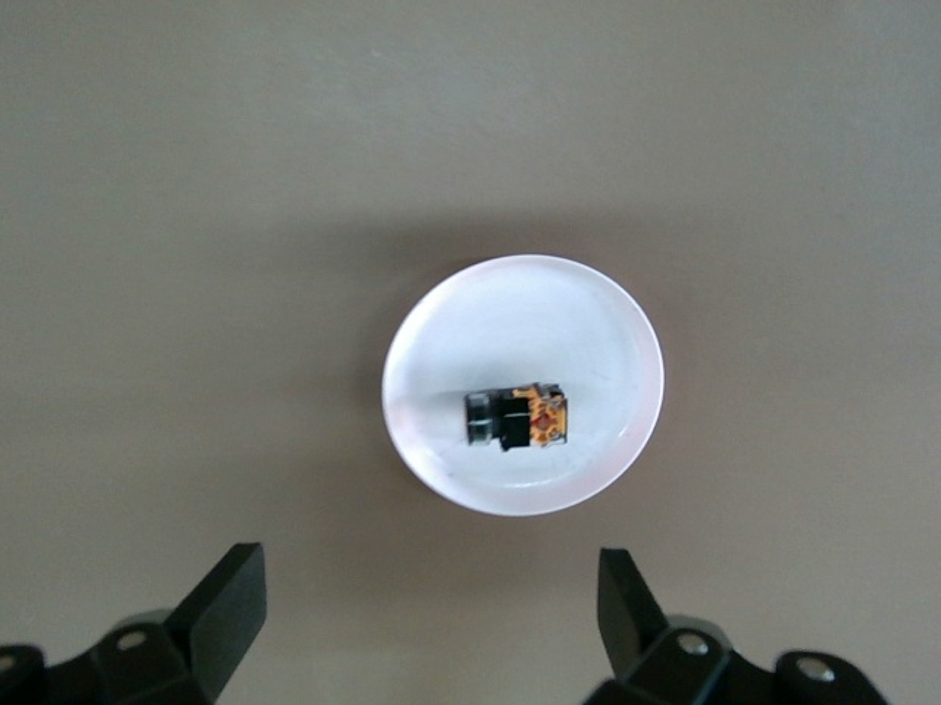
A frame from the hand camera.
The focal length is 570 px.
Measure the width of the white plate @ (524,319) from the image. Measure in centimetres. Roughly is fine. Around 18 centimetres
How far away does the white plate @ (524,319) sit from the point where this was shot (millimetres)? Around 377 millimetres
